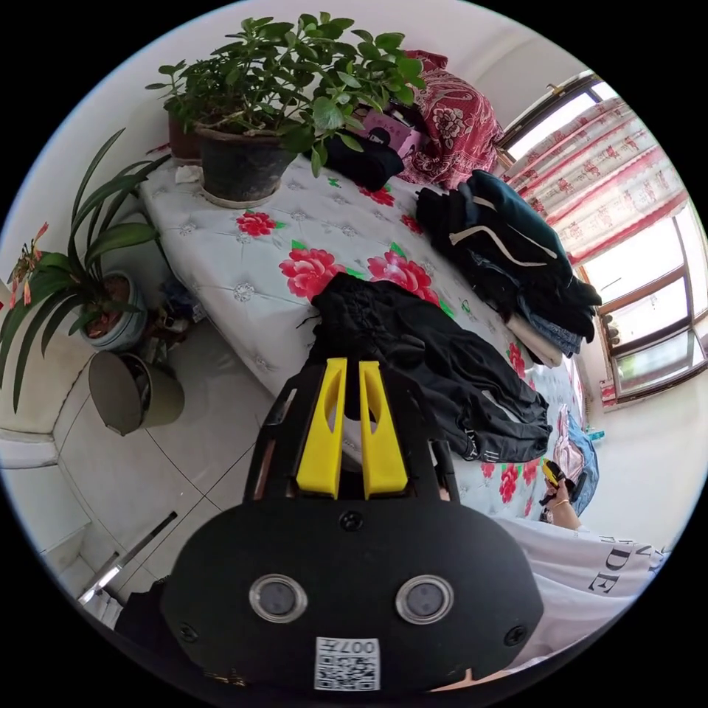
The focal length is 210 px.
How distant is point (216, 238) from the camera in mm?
268

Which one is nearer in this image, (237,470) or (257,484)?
(257,484)

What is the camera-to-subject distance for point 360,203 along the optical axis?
44.5 cm

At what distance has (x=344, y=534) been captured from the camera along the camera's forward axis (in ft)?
0.141

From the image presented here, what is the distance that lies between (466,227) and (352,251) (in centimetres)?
31.0

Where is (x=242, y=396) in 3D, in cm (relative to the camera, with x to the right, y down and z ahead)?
(-57.0, 18.6, 94.5)

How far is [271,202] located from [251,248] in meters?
0.151

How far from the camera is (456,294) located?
1.667ft

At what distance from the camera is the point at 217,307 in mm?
270

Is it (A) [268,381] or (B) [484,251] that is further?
(B) [484,251]

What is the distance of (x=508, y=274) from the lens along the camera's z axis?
485 millimetres

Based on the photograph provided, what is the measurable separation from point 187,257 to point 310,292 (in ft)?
0.736

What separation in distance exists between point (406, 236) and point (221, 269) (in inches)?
17.47

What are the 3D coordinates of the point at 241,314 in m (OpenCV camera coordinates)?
(-0.164, -0.064, 0.269)

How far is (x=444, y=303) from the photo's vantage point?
47.0cm

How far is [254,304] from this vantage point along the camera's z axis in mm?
275

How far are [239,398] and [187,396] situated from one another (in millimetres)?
269

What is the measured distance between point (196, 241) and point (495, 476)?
826 millimetres

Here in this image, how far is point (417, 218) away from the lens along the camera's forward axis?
510 millimetres

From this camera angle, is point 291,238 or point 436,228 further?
point 436,228

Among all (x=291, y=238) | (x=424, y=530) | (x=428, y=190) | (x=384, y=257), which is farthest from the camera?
(x=428, y=190)

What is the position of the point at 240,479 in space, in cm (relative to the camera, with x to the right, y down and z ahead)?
(-56.4, 59.1, 82.6)

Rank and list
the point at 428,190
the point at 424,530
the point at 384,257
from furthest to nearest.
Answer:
the point at 428,190, the point at 384,257, the point at 424,530
